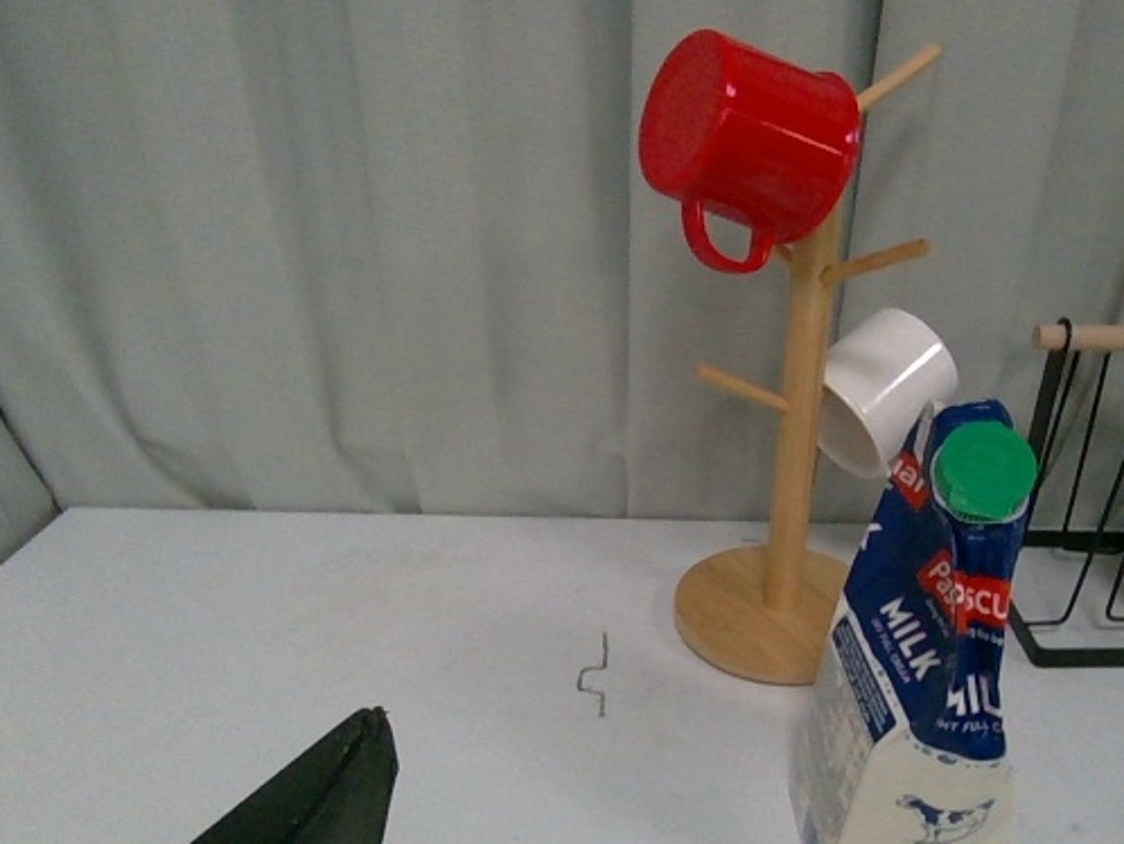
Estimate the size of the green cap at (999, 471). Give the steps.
Actual size ≈ 3.1 cm
Opposite edges: (933, 471), (1037, 471)
Apparent size = 1037 - 933 = 104 px
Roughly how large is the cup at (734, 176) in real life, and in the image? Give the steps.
Actual size ≈ 8.5 cm
Opposite edges: (704, 262), (777, 58)
Apparent size = √((777 - 704)² + (262 - 58)²) = 217 px
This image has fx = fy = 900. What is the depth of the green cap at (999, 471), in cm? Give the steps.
Depth = focal length × actual size / apparent size = 900 × 3.1 / 104 = 26.8 cm
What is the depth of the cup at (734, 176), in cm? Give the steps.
Depth = focal length × actual size / apparent size = 900 × 8.5 / 217 = 35.3 cm
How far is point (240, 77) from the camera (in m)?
0.46
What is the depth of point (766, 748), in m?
0.46
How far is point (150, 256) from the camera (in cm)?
52.6
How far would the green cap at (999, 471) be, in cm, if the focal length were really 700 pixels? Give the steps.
Depth = focal length × actual size / apparent size = 700 × 3.1 / 104 = 20.9 cm
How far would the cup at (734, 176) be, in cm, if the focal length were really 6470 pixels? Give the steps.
Depth = focal length × actual size / apparent size = 6470 × 8.5 / 217 = 253.4 cm
